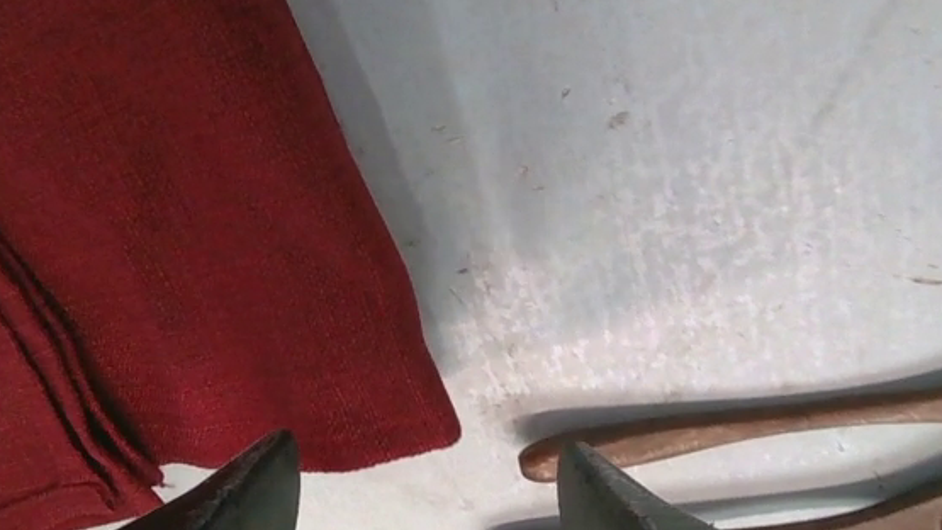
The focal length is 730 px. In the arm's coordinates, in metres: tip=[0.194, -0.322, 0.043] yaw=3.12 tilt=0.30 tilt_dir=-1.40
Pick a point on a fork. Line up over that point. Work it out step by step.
Fork: at (895, 408)
Going straight down, the gripper lands at: (429, 391)
Gap right in the picture ≈ 0.106 m
Gap up in the picture ≈ -0.001 m
Picture right, in the arm's axes = (cos(yaw), sin(yaw)) = (cos(3.12), sin(3.12)) = (-1.000, 0.022)
Picture up, in the arm's axes = (-sin(yaw), cos(yaw)) = (-0.022, -1.000)
Move = gap right · picture right + gap up · picture up = 0.106 · (-1.000, 0.022) + (-0.001) · (-0.022, -1.000) = (-0.106, 0.003) m
New position = tip + move = (0.194, -0.322) + (-0.106, 0.003) = (0.088, -0.319) m
Distance to move = √((-0.106)² + 0.003²) = 0.106 m
Lined up before moving (within 0.02 m)? 0.106 ≥ 0.02, so no
